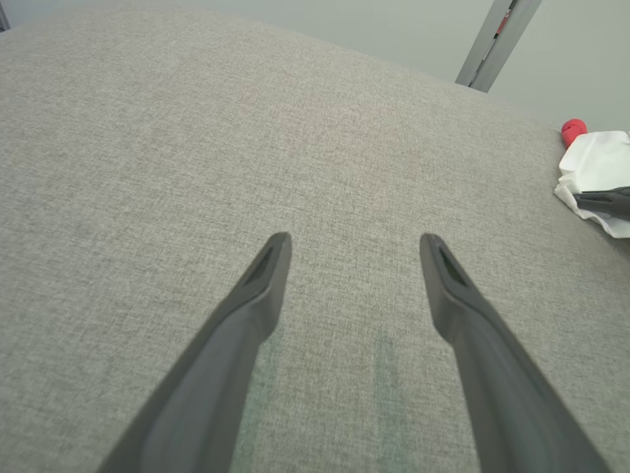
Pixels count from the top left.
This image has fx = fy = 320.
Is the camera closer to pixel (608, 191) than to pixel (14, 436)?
nope
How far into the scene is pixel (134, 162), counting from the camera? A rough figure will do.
0.18 m
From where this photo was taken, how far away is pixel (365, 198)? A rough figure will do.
0.18 m
